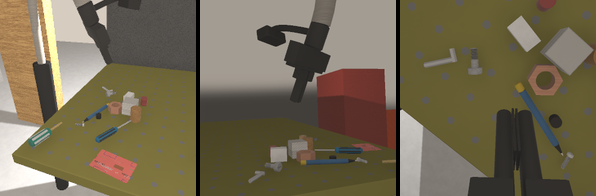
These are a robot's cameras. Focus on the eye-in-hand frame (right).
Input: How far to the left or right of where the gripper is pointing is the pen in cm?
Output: Right by 4.2 cm.
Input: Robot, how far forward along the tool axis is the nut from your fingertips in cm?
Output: Approx. 11.3 cm.
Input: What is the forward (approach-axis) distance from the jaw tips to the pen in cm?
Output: Approx. 9.9 cm.
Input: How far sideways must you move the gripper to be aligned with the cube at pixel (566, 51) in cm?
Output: Right by 6.5 cm.
